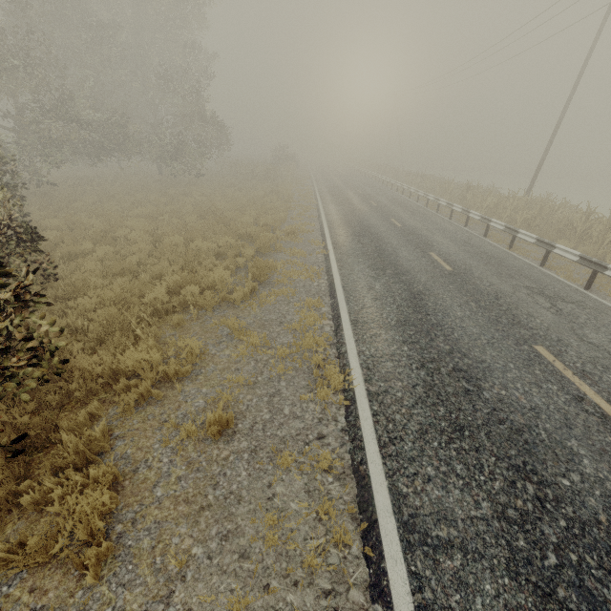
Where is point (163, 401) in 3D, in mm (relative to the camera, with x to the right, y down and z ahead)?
(-2143, 1450, 4617)

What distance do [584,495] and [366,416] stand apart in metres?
2.47

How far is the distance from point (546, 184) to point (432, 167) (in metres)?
26.6

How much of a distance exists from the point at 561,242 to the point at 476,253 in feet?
13.8

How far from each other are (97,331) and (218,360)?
2453mm

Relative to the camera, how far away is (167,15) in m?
22.0

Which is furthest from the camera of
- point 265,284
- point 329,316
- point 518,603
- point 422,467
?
point 265,284

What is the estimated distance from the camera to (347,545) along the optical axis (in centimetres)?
302

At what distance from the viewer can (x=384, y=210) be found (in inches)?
723

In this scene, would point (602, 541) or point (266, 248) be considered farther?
point (266, 248)

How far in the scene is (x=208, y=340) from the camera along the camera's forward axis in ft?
19.9

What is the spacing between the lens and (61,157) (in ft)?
54.7

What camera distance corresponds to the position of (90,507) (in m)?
2.84

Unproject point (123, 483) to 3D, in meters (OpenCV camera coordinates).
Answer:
(-2.08, 2.04, 3.50)

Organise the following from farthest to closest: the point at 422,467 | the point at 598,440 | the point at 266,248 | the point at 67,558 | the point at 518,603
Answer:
the point at 266,248 → the point at 598,440 → the point at 422,467 → the point at 67,558 → the point at 518,603

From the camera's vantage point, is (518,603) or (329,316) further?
(329,316)

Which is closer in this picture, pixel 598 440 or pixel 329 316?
pixel 598 440

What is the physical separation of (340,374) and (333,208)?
50.3 ft

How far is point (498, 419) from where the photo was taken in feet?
14.0

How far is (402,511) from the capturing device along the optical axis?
321 centimetres

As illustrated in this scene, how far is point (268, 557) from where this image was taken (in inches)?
116

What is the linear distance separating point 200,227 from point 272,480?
37.6 feet

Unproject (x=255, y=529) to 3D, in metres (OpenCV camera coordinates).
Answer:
(-0.52, 2.30, 3.14)
